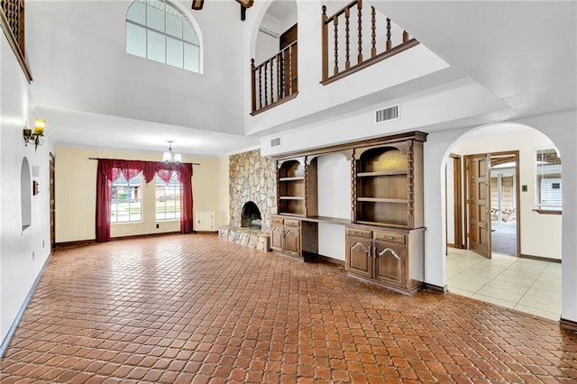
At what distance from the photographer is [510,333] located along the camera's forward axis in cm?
277

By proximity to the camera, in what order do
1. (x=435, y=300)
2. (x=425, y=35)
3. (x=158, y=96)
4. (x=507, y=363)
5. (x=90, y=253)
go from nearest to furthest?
(x=425, y=35) → (x=507, y=363) → (x=435, y=300) → (x=158, y=96) → (x=90, y=253)

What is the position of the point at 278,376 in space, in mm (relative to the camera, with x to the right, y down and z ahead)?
(-80, 1418, 2164)

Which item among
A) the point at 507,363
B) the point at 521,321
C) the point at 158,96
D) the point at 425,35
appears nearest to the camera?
the point at 425,35

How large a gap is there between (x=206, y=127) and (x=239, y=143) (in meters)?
1.69

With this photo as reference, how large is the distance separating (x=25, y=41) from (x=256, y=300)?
15.3 feet

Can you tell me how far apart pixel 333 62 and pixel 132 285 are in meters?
4.75

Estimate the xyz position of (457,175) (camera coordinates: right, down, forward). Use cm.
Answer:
(393, -39, 654)

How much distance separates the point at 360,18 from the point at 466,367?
13.1ft

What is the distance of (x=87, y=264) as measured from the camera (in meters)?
5.47

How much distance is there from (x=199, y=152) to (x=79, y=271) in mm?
4766

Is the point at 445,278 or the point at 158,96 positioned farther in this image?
the point at 158,96

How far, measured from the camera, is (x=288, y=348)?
8.34ft

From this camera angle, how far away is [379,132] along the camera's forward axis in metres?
4.00

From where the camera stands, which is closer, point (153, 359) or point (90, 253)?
point (153, 359)

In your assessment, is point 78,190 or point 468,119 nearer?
point 468,119

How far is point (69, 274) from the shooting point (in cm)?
482

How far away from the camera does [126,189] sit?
8.38 m

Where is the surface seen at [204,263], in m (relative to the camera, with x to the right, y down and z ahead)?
(-1.65, 1.40, 5.50)

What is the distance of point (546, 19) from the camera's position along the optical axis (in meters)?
1.31

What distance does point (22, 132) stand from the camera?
3396 millimetres

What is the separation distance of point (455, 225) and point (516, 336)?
430 cm

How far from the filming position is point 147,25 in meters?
5.16
